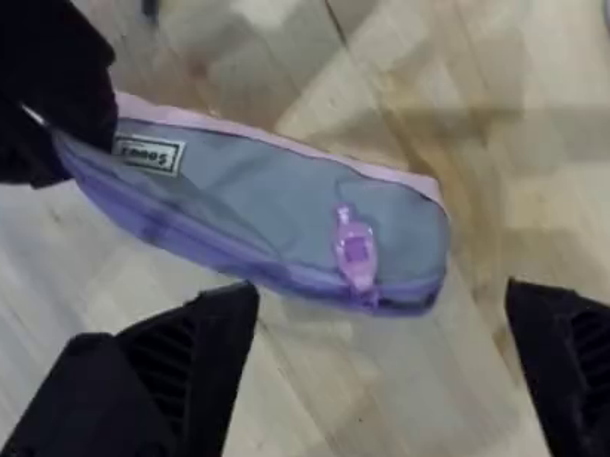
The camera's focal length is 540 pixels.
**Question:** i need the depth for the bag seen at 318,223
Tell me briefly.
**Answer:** 0.250 m, roughly.

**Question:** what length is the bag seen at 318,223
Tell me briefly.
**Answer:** It's about 0.184 m long.

